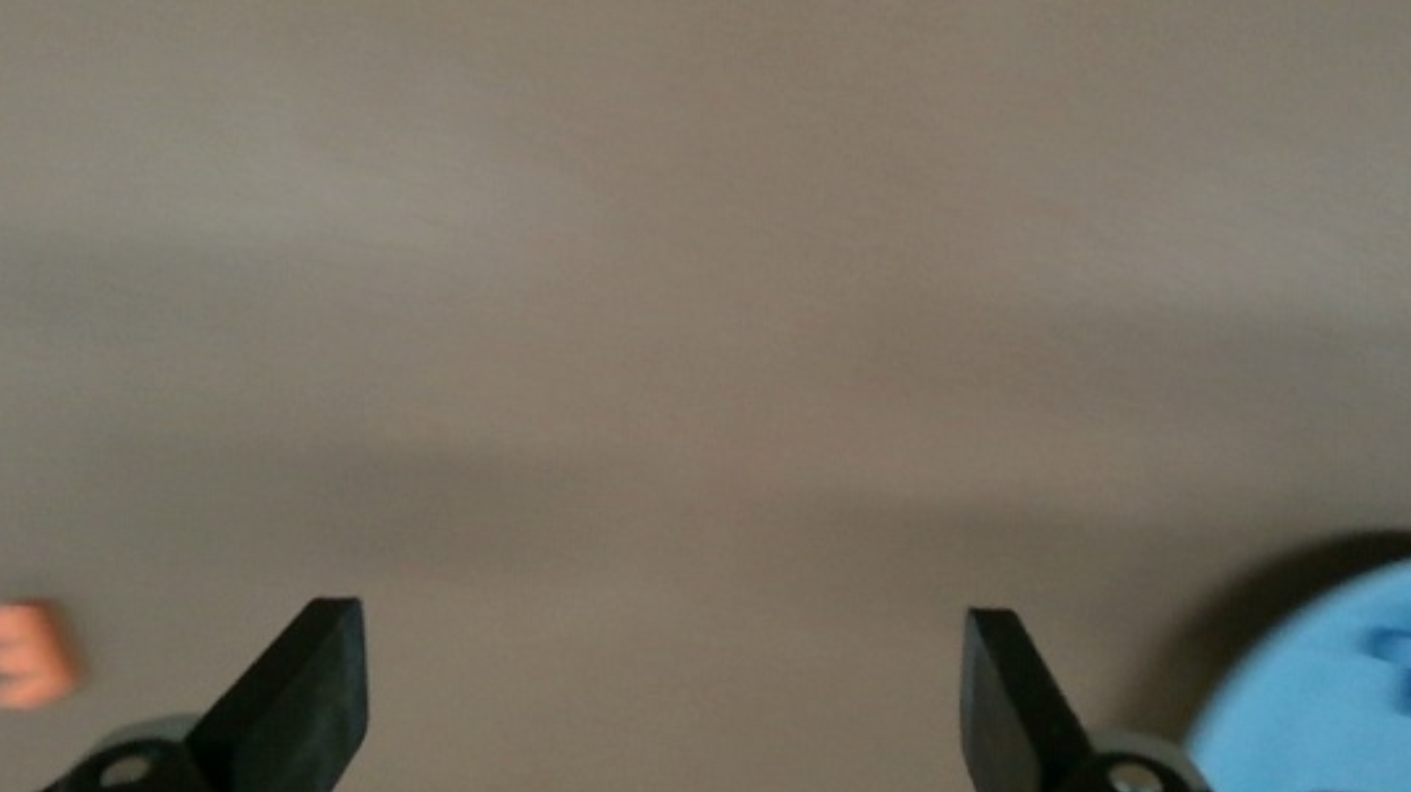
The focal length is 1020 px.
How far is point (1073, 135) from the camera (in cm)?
31.3
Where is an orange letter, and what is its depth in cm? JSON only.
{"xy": [22, 651], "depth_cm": 32.2}
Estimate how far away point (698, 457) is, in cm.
31.7
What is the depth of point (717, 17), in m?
0.32
